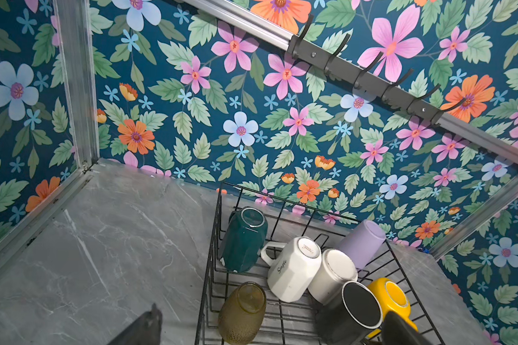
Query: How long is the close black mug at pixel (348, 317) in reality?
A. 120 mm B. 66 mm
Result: A
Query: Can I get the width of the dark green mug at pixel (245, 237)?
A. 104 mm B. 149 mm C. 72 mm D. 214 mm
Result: C
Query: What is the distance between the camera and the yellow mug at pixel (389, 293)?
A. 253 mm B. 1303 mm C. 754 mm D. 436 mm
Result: D
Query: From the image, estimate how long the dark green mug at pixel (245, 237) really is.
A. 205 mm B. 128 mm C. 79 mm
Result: B
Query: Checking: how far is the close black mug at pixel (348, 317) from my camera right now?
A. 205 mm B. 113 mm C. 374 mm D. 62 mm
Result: C
